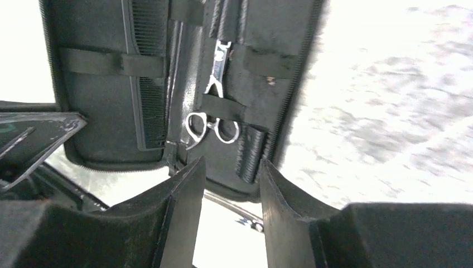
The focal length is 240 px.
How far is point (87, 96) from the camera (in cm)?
21.2
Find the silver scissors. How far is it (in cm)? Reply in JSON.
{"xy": [222, 47], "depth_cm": 21.3}
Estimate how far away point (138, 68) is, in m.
0.213
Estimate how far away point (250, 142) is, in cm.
22.9
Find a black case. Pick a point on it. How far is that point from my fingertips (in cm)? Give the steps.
Where the fingertips would meet: at (231, 163), depth ≈ 14.9 cm
Black case: at (130, 47), depth ≈ 20.3 cm
Forward = object depth − fingertip depth = 20.3 − 14.9 = 5.4 cm
Right of the fingertips ≈ -8.7 cm
Down from the fingertips ≈ -9.1 cm
Total distance = √(forward² + right² + down²) = √(5.4² + (-8.7)² + (-9.1)²) = 13.7 cm
